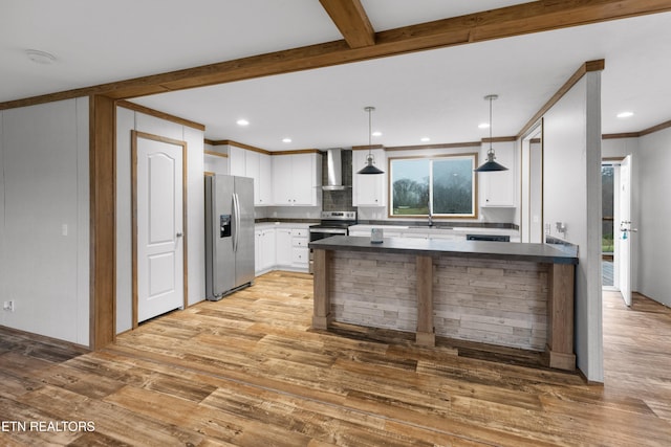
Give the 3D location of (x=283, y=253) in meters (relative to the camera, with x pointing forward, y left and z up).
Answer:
(6.75, 1.04, -0.61)

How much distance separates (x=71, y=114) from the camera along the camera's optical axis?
127 inches

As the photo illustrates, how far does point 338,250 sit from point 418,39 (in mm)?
2151

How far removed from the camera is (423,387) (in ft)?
8.15

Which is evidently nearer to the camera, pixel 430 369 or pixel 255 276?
pixel 430 369

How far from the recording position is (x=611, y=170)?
26.2 feet

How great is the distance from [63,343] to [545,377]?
436cm

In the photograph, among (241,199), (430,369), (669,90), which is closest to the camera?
(430,369)

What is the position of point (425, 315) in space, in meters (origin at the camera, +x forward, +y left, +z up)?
(3.25, -0.86, -0.89)

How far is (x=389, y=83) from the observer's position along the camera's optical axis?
10.1ft

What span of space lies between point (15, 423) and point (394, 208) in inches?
219

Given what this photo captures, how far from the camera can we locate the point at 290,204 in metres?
6.86

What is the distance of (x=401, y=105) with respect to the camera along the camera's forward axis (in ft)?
12.2

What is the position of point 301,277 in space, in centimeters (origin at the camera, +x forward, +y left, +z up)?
(615, 62, -99)

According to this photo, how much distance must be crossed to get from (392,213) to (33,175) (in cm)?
515

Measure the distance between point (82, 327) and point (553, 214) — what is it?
15.5 ft

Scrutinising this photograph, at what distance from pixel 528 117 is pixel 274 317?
3.99 meters

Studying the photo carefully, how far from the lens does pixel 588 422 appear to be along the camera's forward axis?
6.86ft

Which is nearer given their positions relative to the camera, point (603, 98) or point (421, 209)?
point (603, 98)

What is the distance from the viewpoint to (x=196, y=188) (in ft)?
14.8

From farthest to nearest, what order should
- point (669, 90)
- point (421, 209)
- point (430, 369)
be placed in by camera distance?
point (421, 209) > point (669, 90) > point (430, 369)

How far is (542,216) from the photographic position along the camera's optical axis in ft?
12.4

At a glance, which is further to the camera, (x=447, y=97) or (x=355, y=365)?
(x=447, y=97)
